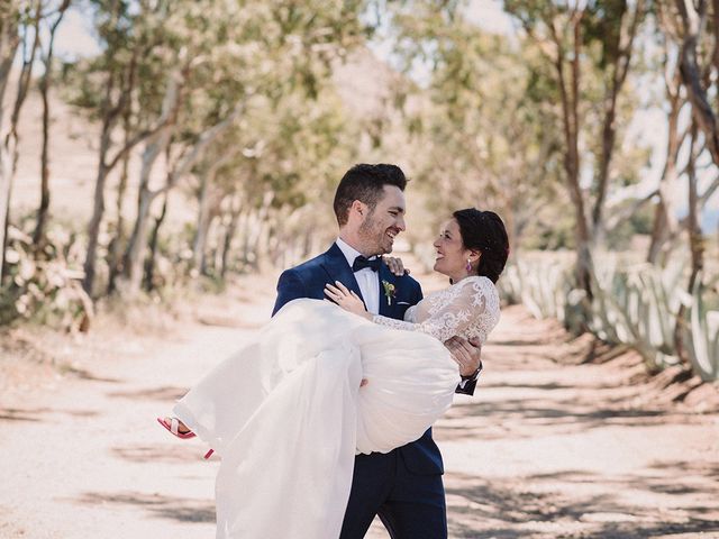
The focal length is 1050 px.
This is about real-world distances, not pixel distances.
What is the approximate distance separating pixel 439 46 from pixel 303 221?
2087 inches

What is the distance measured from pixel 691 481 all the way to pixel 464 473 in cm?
205

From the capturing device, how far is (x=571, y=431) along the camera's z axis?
11.9m

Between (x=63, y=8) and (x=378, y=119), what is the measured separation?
10044 mm

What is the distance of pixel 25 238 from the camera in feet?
54.6

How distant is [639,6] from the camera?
19469 millimetres

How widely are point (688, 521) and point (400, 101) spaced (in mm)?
17309

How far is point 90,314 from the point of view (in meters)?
17.2

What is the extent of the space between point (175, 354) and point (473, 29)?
40.4ft

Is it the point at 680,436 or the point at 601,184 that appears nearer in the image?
the point at 680,436

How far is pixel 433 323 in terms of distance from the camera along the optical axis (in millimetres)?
4117

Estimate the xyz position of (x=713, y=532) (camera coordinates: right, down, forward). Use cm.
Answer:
(252, 187, 745)

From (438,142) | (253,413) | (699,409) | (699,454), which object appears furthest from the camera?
(438,142)

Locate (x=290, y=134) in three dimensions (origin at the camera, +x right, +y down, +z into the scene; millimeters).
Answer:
(-2335, -4576, 35438)

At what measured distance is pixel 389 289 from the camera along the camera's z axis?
4344mm

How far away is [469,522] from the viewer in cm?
766

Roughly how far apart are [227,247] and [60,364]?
26.6 m

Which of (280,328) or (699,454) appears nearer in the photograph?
(280,328)

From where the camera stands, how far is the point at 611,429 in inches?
475

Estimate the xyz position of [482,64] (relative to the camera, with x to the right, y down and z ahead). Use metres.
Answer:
(4.11, -6.84, 35.00)

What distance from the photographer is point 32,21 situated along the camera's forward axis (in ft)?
46.3

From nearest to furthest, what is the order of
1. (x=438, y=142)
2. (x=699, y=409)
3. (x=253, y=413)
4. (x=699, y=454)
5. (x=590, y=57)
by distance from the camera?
(x=253, y=413) < (x=699, y=454) < (x=699, y=409) < (x=590, y=57) < (x=438, y=142)

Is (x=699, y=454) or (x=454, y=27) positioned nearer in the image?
(x=699, y=454)
